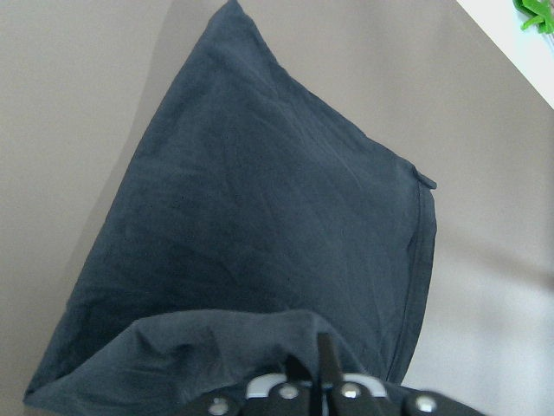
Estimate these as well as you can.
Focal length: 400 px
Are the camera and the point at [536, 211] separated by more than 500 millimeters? Yes.
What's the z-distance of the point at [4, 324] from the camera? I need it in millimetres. 231 millimeters.
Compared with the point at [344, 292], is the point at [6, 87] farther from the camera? No.
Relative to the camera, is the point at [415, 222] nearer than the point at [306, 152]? No.
